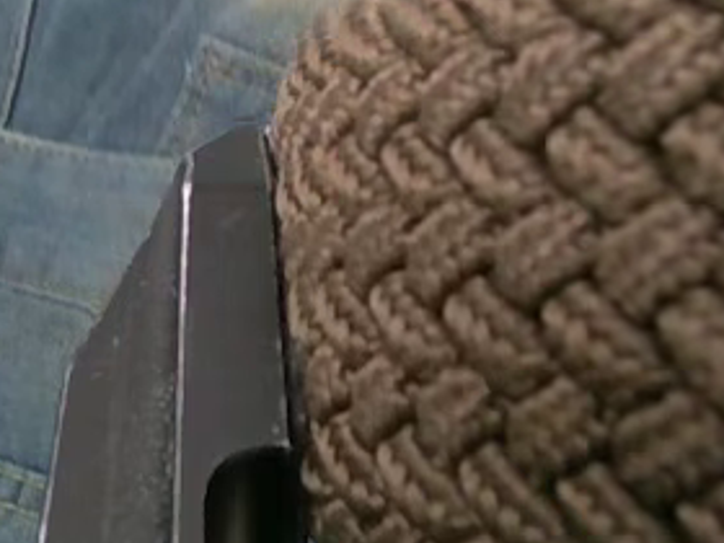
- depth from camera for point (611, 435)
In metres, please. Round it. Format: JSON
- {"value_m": 0.06}
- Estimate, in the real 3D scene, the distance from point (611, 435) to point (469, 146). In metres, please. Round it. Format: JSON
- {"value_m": 0.02}
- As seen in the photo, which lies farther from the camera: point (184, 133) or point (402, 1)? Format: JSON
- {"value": "point (184, 133)"}
